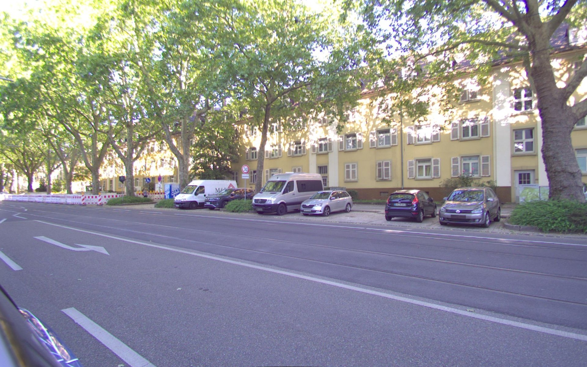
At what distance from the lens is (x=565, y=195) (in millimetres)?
11403

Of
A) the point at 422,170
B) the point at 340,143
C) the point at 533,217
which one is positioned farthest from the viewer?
the point at 340,143

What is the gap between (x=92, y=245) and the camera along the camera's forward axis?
27.4 feet

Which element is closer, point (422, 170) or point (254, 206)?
point (254, 206)

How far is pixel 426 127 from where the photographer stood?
26325 mm

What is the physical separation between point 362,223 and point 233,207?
9.86 metres

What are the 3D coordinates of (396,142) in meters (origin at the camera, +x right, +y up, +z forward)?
(9.62, 3.52, 27.39)

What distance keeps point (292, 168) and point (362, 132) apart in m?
8.97

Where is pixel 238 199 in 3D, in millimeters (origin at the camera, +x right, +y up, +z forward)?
(-3987, -1303, 23920)

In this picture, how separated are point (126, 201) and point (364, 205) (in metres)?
25.2

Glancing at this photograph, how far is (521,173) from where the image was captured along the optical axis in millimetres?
21767

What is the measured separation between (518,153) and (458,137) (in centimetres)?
404

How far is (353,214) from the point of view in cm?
1885

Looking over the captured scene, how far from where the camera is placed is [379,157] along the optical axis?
2838cm

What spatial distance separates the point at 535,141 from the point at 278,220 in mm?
19168

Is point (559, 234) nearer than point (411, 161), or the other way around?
point (559, 234)

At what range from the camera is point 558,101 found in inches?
462

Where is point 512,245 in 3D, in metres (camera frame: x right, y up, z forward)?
(5.55, -1.52, 7.57)

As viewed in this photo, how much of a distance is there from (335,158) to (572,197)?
20.9m

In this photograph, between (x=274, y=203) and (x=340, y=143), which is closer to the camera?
(x=274, y=203)

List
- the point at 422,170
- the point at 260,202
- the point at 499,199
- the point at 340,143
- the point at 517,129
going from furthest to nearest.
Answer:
the point at 340,143 > the point at 422,170 > the point at 517,129 > the point at 260,202 > the point at 499,199

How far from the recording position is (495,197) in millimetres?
13525

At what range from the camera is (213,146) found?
3713cm
